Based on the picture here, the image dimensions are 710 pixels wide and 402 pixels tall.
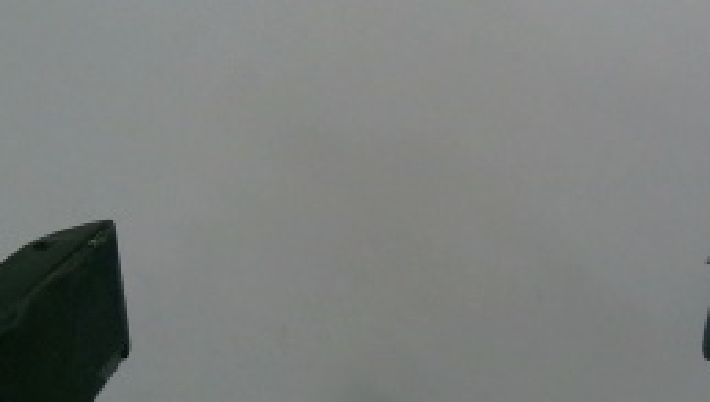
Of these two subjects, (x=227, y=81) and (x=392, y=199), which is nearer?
(x=392, y=199)

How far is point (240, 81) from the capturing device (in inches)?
8.38

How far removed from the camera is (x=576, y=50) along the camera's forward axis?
24.1 cm

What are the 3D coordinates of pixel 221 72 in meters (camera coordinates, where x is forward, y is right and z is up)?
(0.214, -0.048, 0.046)

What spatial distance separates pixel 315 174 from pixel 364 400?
0.239 feet

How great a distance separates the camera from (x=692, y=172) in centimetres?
20.9

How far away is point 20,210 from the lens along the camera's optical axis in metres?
0.175

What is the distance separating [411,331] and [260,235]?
52mm

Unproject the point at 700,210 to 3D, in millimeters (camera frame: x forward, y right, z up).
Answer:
(200, 117, -3)

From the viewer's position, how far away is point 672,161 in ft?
0.686

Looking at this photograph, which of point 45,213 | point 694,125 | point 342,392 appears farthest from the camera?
point 694,125

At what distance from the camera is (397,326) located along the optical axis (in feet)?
0.540

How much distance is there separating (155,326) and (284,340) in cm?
3.4

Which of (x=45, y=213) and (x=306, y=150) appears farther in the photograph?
(x=306, y=150)

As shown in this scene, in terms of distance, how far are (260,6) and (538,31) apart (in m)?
0.114

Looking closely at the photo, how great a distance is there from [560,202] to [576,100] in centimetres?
5.1

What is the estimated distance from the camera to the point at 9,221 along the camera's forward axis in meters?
0.173

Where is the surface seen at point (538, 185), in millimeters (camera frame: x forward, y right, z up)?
(199, 61, 5)

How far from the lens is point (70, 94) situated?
203 millimetres

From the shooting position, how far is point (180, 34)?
0.224m

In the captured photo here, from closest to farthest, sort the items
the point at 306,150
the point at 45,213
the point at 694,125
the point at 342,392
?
the point at 342,392, the point at 45,213, the point at 306,150, the point at 694,125

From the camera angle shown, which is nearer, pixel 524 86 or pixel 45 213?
pixel 45 213

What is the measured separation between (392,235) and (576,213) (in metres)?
0.062
